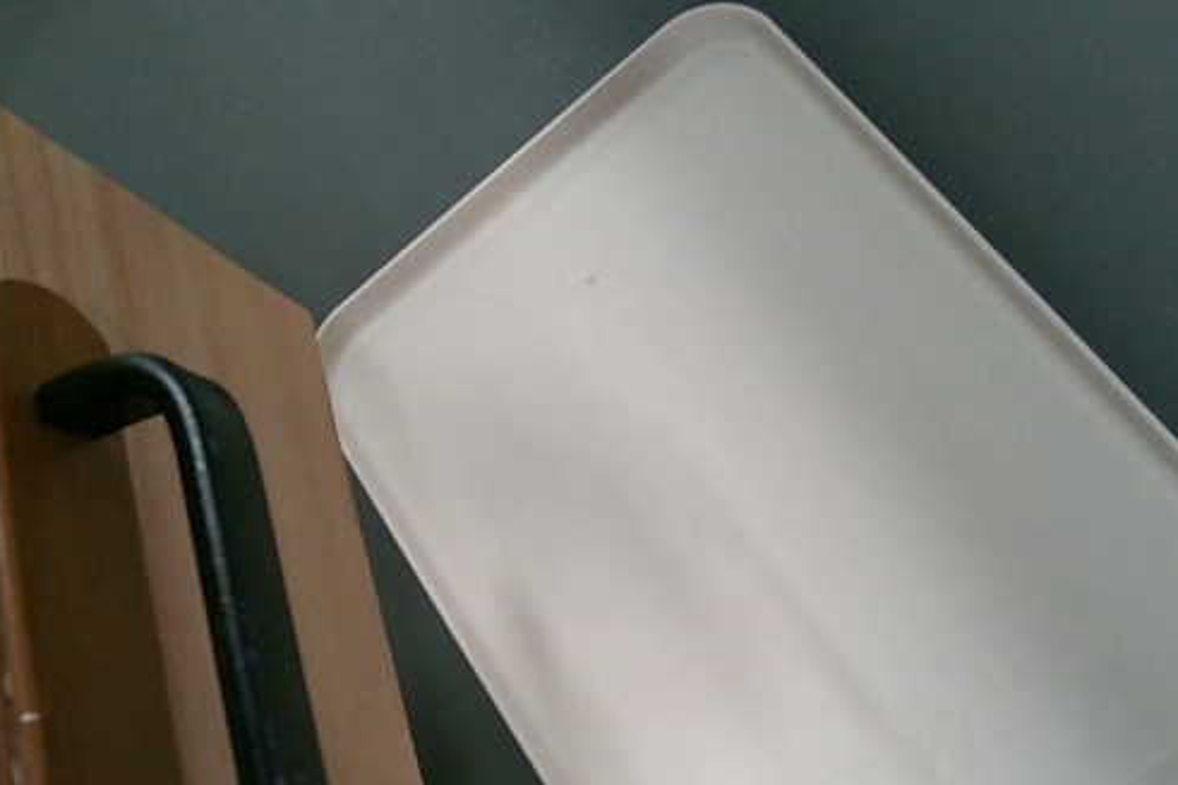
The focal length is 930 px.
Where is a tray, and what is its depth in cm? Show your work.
Position in the image: (831, 546)
Edge pixels: (502, 712), (1081, 339)
Span in pixels = √((1081 − 502)² + (712 − 339)²) = 689 px
True span ≈ 27.5 cm
Distance = focal length × true span ÷ span in pixels = 930 × 27.5 ÷ 689 = 37.1 cm
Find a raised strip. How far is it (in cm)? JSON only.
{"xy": [13, 618], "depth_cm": 12.9}
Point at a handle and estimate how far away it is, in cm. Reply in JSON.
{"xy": [231, 596], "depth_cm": 13.0}
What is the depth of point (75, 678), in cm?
13.5
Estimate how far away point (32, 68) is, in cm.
55.0
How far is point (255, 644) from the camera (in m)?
0.129
